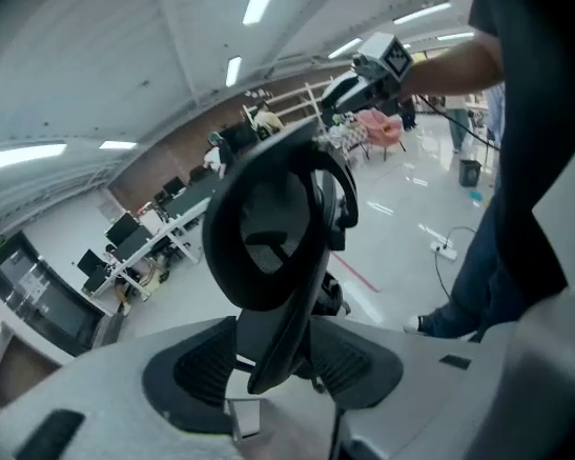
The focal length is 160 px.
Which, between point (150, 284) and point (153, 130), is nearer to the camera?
point (150, 284)

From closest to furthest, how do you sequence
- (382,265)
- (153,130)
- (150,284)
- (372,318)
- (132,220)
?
(372,318) → (382,265) → (132,220) → (150,284) → (153,130)

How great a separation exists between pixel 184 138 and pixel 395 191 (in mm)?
4970

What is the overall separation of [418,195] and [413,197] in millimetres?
83

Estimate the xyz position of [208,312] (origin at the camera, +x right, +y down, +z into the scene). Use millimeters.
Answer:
(-871, 917, 1513)

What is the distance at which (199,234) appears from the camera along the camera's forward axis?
3.237m

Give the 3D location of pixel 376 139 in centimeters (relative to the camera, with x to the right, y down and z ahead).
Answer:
(161.0, -162.0, 249.4)

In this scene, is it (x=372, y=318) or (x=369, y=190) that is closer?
(x=372, y=318)

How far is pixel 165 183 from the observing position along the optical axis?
3.807 m

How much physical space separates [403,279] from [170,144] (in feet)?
17.983

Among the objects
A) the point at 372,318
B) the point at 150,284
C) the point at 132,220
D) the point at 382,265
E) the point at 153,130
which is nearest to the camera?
the point at 372,318

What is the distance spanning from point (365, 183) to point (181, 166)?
4.603 metres

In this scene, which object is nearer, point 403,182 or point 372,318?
point 372,318

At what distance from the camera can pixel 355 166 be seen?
2780 mm

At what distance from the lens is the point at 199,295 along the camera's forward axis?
176.5 centimetres

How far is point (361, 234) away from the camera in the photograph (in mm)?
1567

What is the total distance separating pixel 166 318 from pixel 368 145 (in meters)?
4.384

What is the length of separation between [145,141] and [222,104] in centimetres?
233.5

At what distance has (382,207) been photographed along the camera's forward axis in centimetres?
173.6

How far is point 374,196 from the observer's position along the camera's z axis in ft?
6.392

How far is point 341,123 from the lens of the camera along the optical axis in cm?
259.3

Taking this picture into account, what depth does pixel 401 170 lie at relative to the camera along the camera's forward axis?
85.06 inches

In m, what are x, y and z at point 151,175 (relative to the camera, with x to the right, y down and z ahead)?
(-3.829, -1.642, 3.536)
